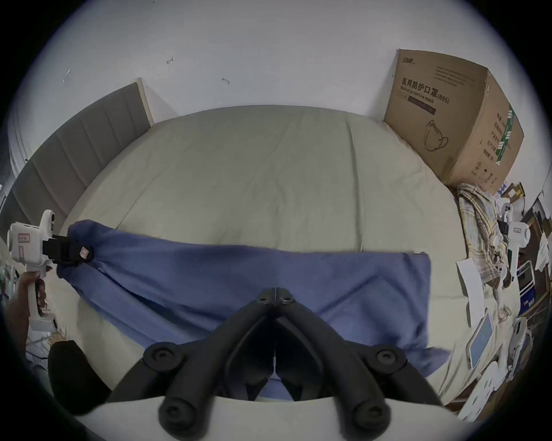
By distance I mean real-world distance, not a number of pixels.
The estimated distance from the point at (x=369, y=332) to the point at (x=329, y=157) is 14.9 in.
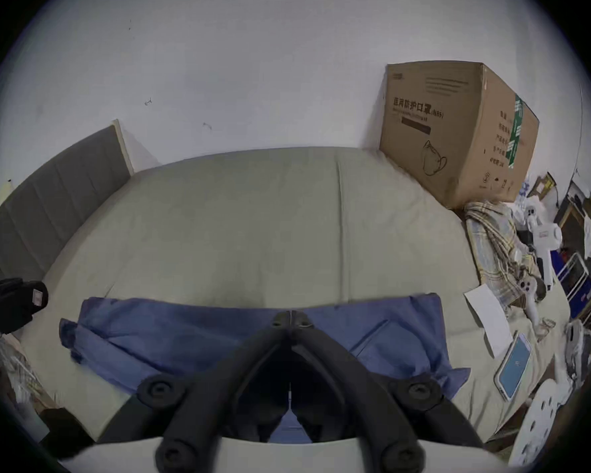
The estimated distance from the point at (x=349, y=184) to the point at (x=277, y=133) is 20.6 in.
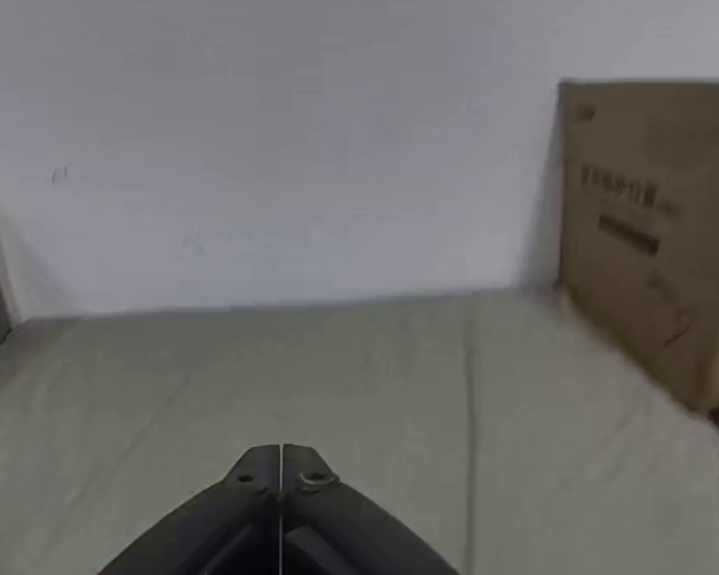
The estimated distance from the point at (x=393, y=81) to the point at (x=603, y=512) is 35.2 in.
